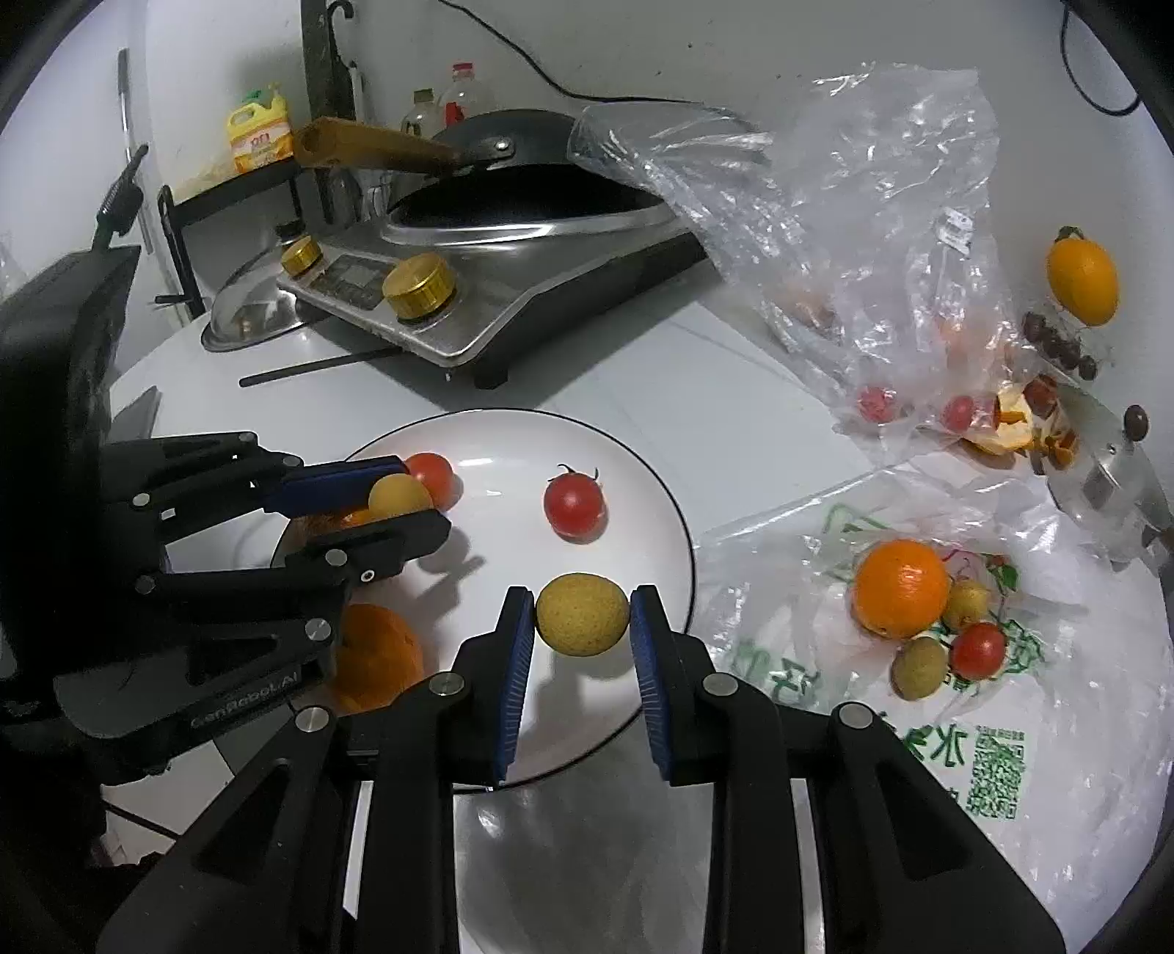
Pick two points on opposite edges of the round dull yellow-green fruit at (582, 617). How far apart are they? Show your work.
Actual size ≈ 2.2 cm
Opposite edges: (582, 573), (582, 656)
Size in pixels = 656 - 573 = 83 px
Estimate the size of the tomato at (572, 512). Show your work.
Actual size ≈ 2.8 cm
Opposite edges: (568, 538), (580, 473)
Size in pixels = sqrt((580 - 568)^2 + (538 - 473)^2) = 66 px
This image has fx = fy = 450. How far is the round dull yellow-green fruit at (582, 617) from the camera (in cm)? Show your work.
Distance from the camera = focal length * actual size / size in pixels = 450 * 2.2 / 83 = 11.9 cm
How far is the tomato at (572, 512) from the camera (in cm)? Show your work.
Distance from the camera = focal length * actual size / size in pixels = 450 * 2.8 / 66 = 19.1 cm
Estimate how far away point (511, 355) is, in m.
0.29
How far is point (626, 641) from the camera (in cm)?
15.8
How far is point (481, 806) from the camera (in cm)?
12.5
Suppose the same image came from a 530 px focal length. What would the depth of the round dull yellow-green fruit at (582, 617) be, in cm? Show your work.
Distance from the camera = focal length * actual size / size in pixels = 530 * 2.2 / 83 = 14.0 cm
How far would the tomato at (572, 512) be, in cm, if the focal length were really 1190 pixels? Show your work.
Distance from the camera = focal length * actual size / size in pixels = 1190 * 2.8 / 66 = 50.5 cm
